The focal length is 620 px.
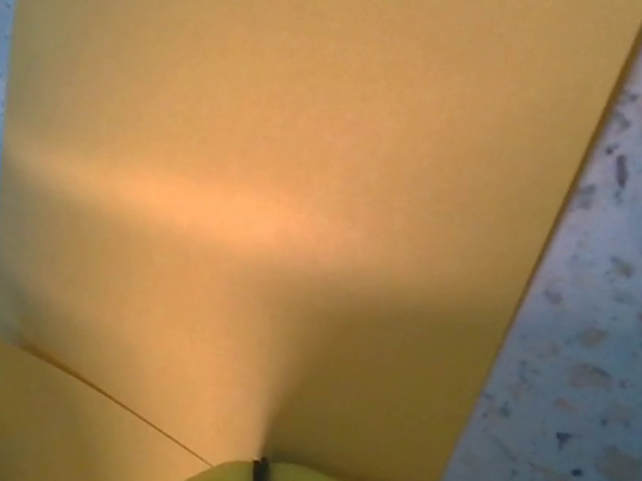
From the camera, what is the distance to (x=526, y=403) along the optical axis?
2.90 inches

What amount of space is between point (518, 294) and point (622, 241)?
0.01 meters

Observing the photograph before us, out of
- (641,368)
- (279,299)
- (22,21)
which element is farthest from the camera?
(22,21)

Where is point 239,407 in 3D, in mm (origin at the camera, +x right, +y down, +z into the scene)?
(-13, 26, 94)

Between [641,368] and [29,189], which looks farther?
[29,189]

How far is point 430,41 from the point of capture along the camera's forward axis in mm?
74

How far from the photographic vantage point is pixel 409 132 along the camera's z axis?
7.7cm

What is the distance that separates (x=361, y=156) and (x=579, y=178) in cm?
2.5

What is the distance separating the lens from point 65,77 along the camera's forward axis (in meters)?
0.11

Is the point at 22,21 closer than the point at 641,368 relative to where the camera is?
No

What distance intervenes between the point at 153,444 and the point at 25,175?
5.7 centimetres

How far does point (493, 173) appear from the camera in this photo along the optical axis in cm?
7.3

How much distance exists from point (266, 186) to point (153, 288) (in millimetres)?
29

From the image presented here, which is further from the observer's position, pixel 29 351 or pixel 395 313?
pixel 29 351

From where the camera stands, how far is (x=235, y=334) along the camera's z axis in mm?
93

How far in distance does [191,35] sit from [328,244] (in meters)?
0.04

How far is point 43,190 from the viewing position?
11.3cm

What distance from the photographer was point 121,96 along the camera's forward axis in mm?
100

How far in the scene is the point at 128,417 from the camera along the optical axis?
108mm

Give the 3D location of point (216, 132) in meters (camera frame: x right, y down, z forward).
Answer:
(-0.016, -0.016, 0.091)

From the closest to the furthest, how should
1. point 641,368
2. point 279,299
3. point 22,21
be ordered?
point 641,368, point 279,299, point 22,21

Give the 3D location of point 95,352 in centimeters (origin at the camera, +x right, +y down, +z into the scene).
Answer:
(-4.2, 2.1, 11.0)

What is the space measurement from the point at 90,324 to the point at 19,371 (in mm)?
28
